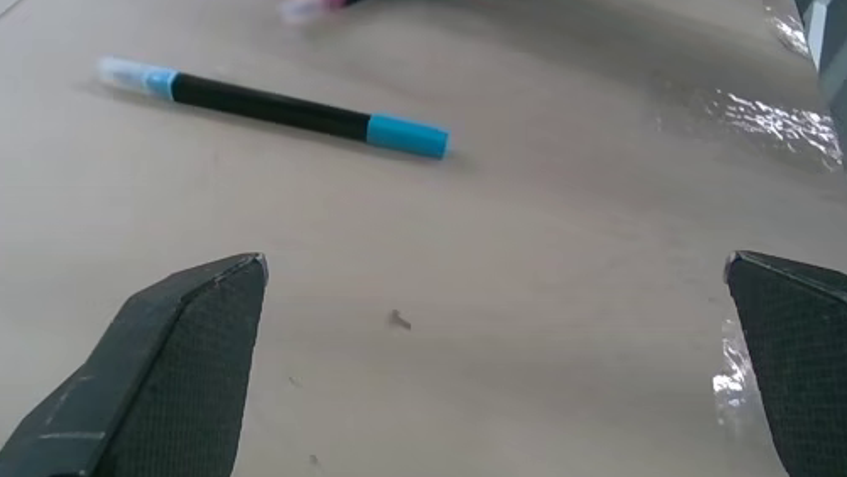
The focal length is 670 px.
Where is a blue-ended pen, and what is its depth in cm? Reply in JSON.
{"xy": [161, 82], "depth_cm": 26.5}
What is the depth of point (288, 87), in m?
0.283
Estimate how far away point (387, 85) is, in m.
0.294
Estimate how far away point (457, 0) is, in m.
0.348
